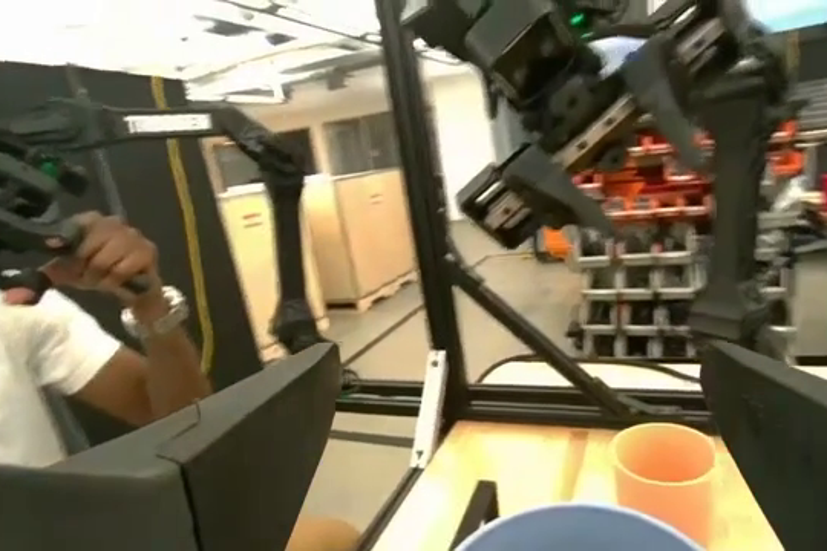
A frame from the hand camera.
the small orange cup @ (665,458) left/right of gripper: Right
end effector to the small orange cup @ (665,458) axial: 21.9 cm
